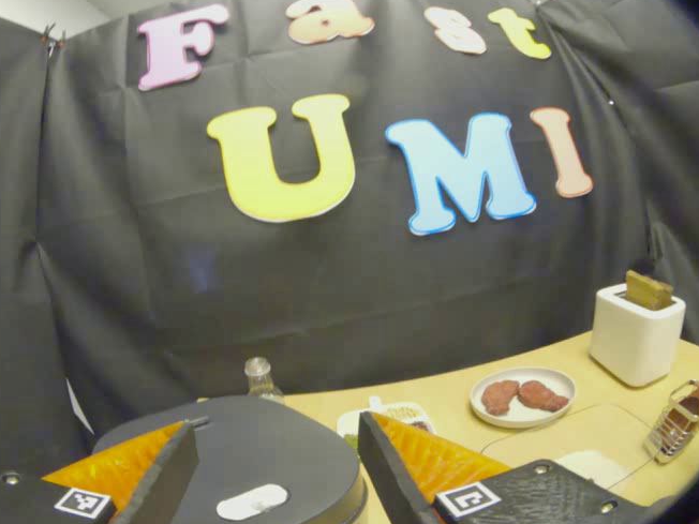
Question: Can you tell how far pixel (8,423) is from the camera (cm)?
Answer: 37.1

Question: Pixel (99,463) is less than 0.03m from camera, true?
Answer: No

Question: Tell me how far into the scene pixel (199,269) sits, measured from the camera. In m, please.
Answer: 0.766

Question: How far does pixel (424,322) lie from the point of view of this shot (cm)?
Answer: 87.6

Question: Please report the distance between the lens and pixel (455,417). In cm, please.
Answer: 60.7

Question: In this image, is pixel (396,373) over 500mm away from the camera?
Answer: Yes

